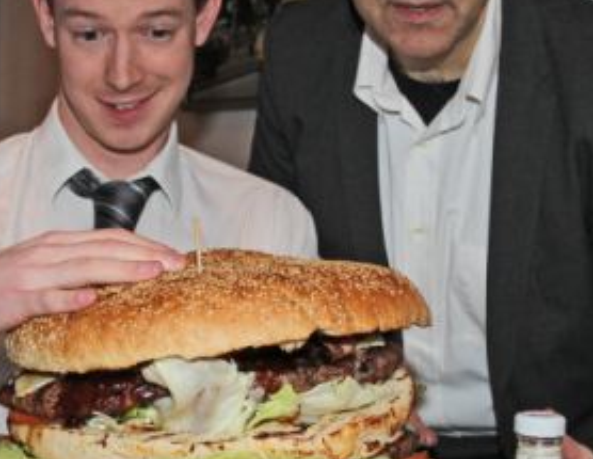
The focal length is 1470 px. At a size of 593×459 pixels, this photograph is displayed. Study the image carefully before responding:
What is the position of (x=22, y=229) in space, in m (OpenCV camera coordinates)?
(-0.42, 0.00, 2.21)

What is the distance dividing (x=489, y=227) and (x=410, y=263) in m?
0.20

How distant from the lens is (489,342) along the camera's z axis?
2.22 metres

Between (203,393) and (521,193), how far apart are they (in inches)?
34.3

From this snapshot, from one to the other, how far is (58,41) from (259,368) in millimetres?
736

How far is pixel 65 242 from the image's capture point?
60.7 inches

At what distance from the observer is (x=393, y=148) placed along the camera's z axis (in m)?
2.43

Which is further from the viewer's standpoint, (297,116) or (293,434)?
(297,116)

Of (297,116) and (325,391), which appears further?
(297,116)

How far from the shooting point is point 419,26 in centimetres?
221

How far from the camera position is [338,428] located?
1450mm

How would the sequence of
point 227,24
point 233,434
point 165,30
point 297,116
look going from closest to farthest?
point 233,434 → point 165,30 → point 297,116 → point 227,24

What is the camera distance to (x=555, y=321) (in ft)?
7.35

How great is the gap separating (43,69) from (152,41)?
489 centimetres

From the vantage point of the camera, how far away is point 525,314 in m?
2.22

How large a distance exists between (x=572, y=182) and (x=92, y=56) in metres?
0.73

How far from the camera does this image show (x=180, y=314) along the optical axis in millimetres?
1453

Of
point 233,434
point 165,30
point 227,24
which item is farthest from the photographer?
point 227,24

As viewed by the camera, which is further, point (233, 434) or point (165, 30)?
point (165, 30)

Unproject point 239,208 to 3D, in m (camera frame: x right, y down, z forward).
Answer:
(-0.09, -0.03, 2.35)

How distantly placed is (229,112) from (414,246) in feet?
8.16

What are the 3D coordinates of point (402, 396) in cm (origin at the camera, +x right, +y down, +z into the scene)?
(12, 19, 163)

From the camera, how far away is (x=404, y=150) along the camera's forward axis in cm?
241
